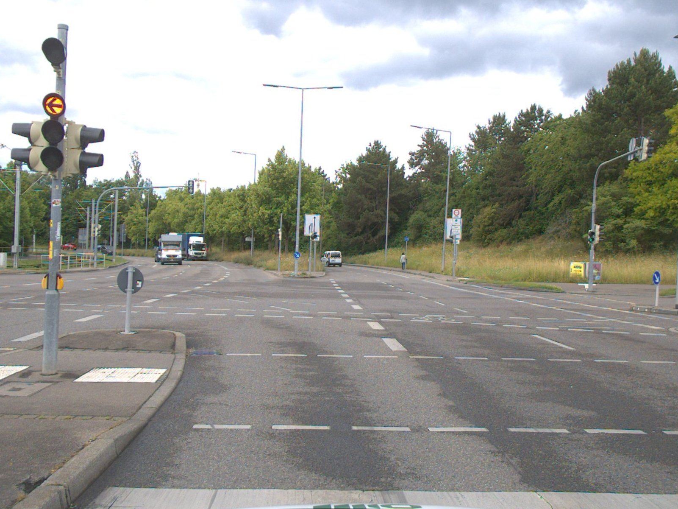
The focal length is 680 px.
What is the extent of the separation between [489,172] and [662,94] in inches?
986

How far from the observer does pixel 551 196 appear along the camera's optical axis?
6863cm

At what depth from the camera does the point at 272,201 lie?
61.7 m

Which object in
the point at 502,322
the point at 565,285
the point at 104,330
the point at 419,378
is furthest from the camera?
the point at 565,285

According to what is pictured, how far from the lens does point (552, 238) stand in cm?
6481

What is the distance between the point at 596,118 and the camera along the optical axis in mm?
53984

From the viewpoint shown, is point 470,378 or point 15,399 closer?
point 15,399

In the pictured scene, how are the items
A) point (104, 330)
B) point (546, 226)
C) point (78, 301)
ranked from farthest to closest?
1. point (546, 226)
2. point (78, 301)
3. point (104, 330)

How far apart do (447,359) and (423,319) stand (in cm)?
642

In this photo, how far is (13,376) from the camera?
7788mm

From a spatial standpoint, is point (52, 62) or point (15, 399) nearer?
point (15, 399)

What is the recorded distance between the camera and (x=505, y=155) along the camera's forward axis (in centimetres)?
7294

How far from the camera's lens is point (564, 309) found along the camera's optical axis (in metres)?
20.6

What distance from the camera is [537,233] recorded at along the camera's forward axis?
68.8m

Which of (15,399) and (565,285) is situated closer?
(15,399)

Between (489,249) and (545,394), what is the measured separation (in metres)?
59.1

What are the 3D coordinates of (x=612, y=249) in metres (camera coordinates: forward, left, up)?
(52.10, -20.72, 0.38)

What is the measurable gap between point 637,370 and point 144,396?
6.42 metres

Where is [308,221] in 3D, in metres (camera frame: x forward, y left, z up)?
(53.25, 2.40, 2.44)

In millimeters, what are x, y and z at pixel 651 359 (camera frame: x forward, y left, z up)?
(10327, -4692, -1508)

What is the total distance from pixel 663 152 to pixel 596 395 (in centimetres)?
4641

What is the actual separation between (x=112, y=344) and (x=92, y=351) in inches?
15.3

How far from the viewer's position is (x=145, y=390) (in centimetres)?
718
